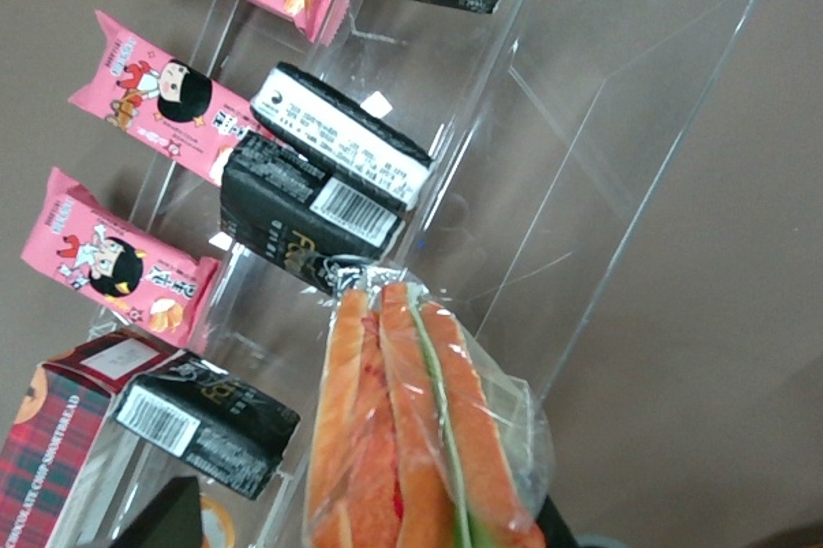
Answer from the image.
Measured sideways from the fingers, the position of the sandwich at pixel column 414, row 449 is 15mm right.
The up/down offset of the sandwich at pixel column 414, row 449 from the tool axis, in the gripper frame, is 21mm up.
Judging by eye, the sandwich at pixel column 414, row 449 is 126mm from the camera.
